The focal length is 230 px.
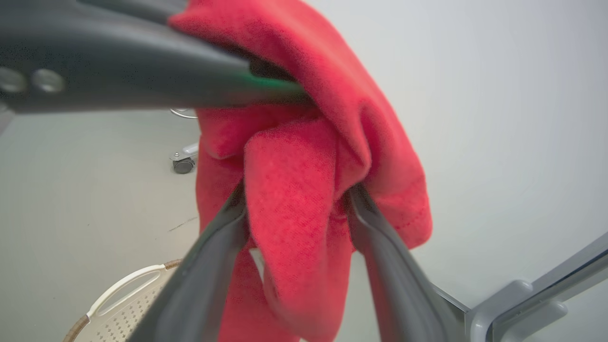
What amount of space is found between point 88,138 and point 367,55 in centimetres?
93.2

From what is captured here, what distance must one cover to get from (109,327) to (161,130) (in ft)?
2.485

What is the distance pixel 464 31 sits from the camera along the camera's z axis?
400mm

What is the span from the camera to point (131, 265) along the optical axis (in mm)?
511

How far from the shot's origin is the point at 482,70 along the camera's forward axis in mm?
406

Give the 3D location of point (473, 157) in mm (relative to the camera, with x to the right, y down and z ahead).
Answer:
(349, -24, 462)

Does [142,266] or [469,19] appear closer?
[469,19]

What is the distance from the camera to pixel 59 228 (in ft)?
1.717

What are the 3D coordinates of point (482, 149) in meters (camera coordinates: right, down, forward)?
(0.358, -0.040, 0.448)

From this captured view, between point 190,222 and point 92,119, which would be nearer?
point 190,222

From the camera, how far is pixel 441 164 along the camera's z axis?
1.639 feet

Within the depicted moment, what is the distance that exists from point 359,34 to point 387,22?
6.1 cm

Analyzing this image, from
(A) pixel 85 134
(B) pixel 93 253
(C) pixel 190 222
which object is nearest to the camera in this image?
(B) pixel 93 253

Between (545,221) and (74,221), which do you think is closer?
(545,221)

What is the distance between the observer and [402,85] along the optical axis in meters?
0.486

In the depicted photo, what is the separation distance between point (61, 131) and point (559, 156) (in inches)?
52.94

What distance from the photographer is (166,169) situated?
0.766m

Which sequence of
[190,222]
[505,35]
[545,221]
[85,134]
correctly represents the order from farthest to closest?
[85,134] > [190,222] > [545,221] > [505,35]

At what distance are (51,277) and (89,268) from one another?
0.217ft

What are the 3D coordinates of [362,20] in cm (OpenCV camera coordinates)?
(12.8, -31.5, 48.2)

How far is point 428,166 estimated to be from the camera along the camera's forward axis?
20.35 inches

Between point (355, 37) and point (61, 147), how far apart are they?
37.04 inches

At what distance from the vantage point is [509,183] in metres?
0.443
